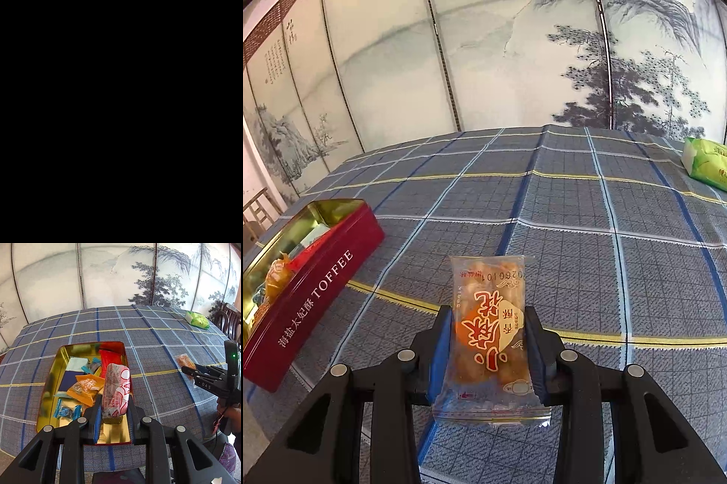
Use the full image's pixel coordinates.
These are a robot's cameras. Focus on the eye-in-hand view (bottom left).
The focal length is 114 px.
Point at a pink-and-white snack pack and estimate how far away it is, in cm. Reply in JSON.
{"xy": [116, 391], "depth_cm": 10.5}
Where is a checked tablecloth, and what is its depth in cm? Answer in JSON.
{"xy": [162, 346], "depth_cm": 35.4}
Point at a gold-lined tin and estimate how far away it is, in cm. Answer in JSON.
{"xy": [49, 391], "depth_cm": 22.2}
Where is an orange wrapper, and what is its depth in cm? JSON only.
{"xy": [85, 387], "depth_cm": 20.8}
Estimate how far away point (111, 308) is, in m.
0.577
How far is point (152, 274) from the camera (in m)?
0.549
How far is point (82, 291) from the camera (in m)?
0.616
